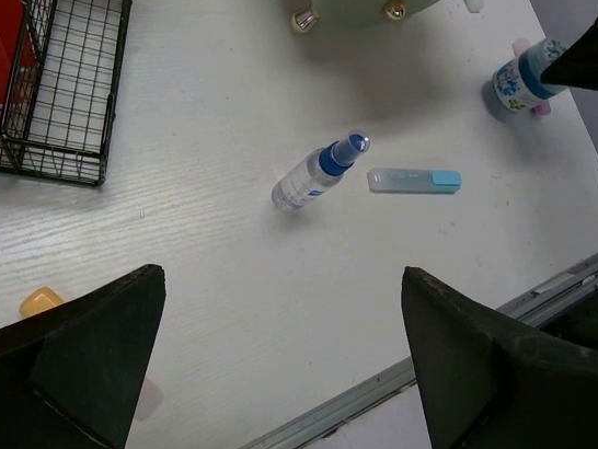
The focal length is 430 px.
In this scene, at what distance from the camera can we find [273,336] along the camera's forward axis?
372mm

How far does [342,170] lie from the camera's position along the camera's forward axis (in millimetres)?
317

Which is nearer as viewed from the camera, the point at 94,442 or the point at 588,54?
the point at 94,442

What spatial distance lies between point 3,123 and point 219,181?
169mm

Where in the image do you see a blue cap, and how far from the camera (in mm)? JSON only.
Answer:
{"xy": [332, 161], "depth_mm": 313}

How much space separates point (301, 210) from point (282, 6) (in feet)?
0.743

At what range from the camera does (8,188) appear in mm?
315

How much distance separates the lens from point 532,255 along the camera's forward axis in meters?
0.531

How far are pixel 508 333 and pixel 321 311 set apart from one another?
31.7 cm

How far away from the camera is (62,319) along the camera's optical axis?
0.094 m

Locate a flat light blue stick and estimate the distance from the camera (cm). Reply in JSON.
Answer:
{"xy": [414, 181], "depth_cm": 46.2}

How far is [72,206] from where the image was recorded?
331 millimetres

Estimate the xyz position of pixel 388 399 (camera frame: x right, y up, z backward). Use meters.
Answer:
(0.083, -0.163, -0.399)

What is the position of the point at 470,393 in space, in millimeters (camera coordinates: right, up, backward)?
(36, -35, -89)

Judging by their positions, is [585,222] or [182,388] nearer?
[182,388]

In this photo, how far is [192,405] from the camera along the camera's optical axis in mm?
333

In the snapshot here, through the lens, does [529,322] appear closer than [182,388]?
No

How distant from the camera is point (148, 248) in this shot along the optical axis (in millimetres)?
347

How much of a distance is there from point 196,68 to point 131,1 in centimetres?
7.9
